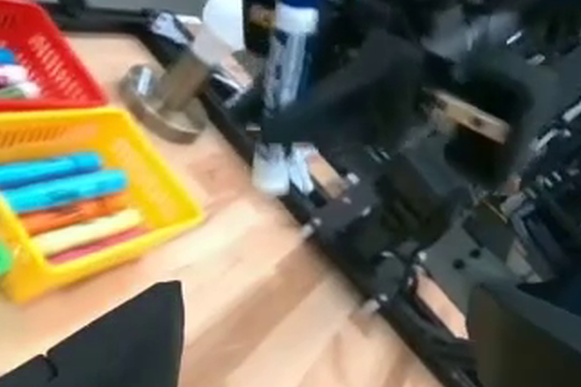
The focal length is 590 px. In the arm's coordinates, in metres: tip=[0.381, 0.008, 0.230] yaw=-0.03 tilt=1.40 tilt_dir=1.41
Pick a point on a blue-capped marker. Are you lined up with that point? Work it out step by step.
Blue-capped marker: at (290, 40)
Spot straight below the gripper: below the picture
Gap right in the picture ≈ -0.002 m
Gap up in the picture ≈ 0.182 m
Picture right, in the arm's axes = (cos(yaw), sin(yaw)) = (cos(-0.03), sin(-0.03)) = (1.000, -0.030)
Picture up, in the arm's axes = (-sin(yaw), cos(yaw)) = (0.030, 1.000)
Move = gap right × picture right + gap up × picture up = -0.002 × (1.000, -0.030) + 0.182 × (0.030, 1.000) = (0.003, 0.182) m
Target = tip + move = (0.381, 0.008) + (0.003, 0.182) = (0.384, 0.190) m
Length of the move = √(0.003² + 0.182²) = 0.182 m
Lined up (within 0.02 m)? 0.182 ≥ 0.02, so no
